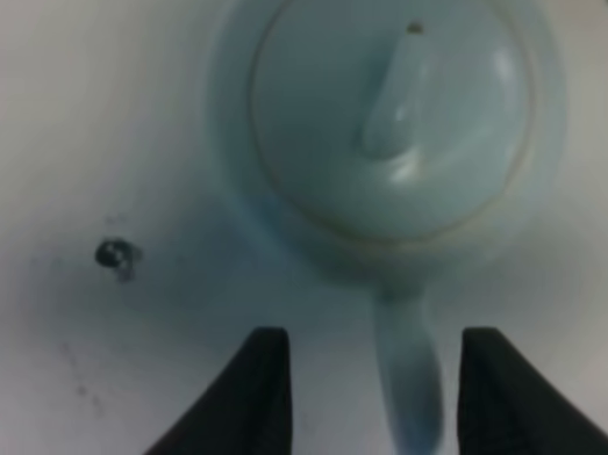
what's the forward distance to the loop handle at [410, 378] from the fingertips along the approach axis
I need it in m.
0.055 metres

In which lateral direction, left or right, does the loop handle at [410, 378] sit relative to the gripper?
right

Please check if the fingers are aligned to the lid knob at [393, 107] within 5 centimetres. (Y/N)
Y

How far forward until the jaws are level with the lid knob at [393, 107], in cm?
8.0 centimetres

